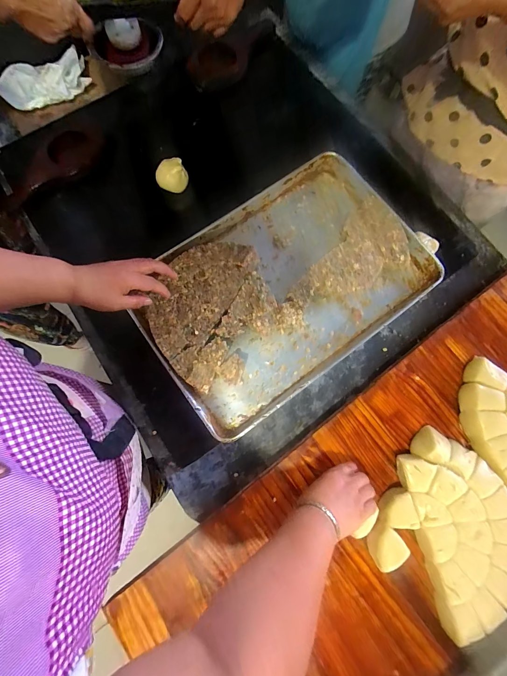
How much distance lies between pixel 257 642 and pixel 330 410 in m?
0.412

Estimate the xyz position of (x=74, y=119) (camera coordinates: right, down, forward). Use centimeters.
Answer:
(-45.9, -56.1, 73.5)

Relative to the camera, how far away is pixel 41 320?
0.987 metres

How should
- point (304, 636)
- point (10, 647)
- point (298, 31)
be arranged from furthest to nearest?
1. point (298, 31)
2. point (304, 636)
3. point (10, 647)

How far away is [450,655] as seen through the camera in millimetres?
476

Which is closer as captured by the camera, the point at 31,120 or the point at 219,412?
the point at 219,412

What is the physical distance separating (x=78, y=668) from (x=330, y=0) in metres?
1.271

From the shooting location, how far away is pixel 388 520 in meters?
0.482

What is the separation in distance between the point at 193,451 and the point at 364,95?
4.028 feet

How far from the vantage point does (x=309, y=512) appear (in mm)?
402

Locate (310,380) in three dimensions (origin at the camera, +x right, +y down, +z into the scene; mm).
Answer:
(113, 85, 567)

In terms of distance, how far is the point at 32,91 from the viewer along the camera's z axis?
0.747 m

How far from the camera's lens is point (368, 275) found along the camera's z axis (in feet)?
1.997

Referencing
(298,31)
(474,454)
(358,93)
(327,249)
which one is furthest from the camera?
(358,93)

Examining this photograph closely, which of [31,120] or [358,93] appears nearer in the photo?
[31,120]

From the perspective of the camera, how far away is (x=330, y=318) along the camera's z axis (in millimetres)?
636

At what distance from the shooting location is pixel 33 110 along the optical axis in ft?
2.444

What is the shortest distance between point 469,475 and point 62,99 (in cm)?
125.8

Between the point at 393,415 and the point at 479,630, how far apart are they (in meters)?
0.337

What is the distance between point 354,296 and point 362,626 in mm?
606

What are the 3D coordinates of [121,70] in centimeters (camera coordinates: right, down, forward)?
(-34.7, -70.1, 75.0)

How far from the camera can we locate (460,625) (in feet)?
1.462

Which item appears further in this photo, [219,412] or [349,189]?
[349,189]
